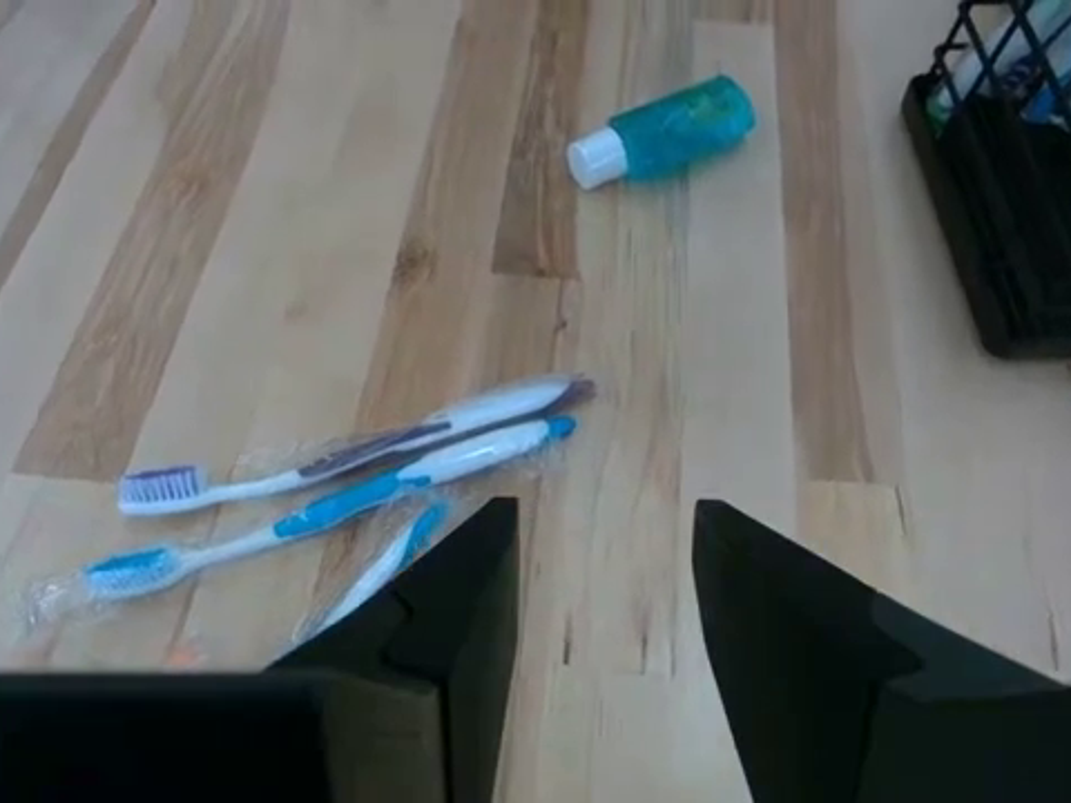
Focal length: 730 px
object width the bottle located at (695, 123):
33 millimetres.
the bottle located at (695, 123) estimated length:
93 millimetres.
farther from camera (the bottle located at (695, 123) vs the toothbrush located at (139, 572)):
The bottle.
